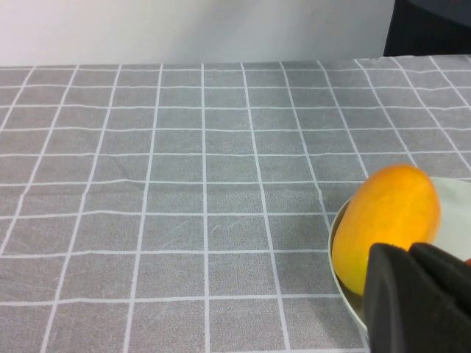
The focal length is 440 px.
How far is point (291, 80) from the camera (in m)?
0.55
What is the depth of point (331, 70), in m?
0.57
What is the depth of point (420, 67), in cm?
58.0
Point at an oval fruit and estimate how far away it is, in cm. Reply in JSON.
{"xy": [393, 209], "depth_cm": 28.8}
